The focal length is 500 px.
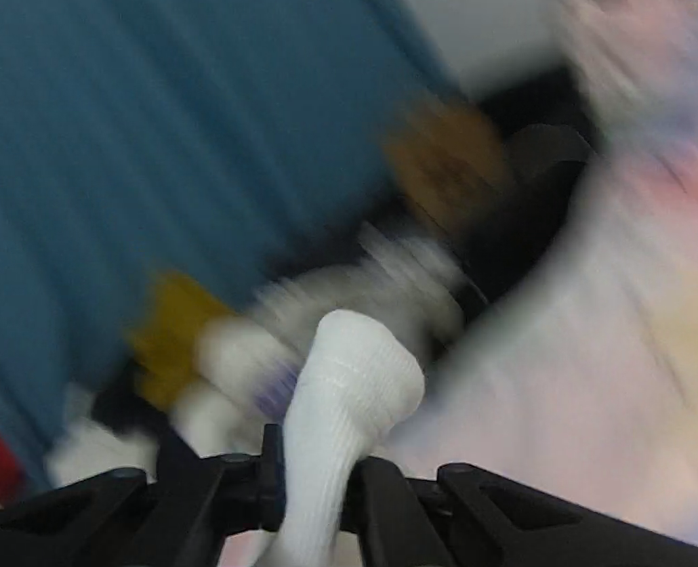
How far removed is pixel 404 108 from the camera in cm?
153.2

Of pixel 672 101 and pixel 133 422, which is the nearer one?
pixel 672 101

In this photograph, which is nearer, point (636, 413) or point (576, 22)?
point (636, 413)

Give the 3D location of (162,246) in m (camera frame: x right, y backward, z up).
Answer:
(-0.499, -1.300, 0.104)

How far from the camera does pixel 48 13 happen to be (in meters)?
1.096

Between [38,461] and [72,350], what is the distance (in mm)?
355

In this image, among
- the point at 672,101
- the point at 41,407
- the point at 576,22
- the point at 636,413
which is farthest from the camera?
the point at 41,407

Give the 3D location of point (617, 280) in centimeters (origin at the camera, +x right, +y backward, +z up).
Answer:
(27.7, -46.6, 0.7)

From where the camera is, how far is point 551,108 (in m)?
1.228

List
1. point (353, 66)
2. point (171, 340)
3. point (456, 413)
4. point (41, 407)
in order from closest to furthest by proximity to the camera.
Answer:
point (456, 413), point (171, 340), point (41, 407), point (353, 66)

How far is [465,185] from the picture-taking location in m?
1.296

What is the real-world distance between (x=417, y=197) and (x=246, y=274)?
51.3cm

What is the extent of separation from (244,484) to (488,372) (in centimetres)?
39.5

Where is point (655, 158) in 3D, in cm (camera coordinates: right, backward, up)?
(42.3, -58.5, 17.5)

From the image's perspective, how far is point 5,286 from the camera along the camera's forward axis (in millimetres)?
1134

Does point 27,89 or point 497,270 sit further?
point 27,89

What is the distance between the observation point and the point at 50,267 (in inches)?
46.86

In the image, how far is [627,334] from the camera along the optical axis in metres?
0.400

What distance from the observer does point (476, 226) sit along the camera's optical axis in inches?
31.99

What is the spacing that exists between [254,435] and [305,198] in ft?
2.589

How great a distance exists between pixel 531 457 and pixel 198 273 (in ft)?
3.769

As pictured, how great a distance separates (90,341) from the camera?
124.5cm

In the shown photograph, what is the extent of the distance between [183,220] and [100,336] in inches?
15.49
